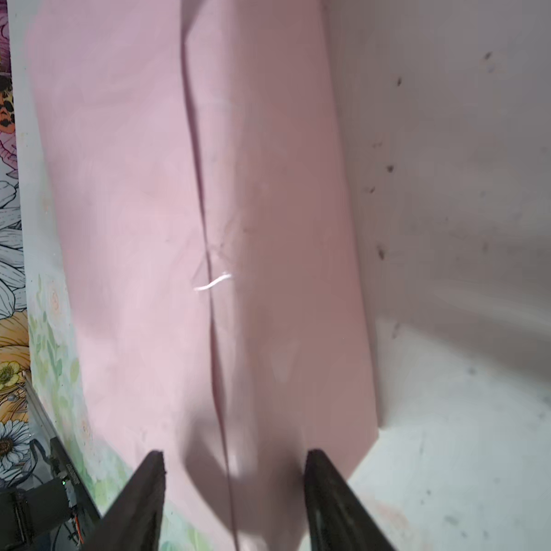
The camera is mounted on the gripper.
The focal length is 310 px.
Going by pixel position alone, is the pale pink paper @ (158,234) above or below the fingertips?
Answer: Above
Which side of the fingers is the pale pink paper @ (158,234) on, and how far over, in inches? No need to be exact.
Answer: Left by 1 inch
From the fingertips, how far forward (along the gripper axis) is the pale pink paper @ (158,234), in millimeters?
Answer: 34 millimeters
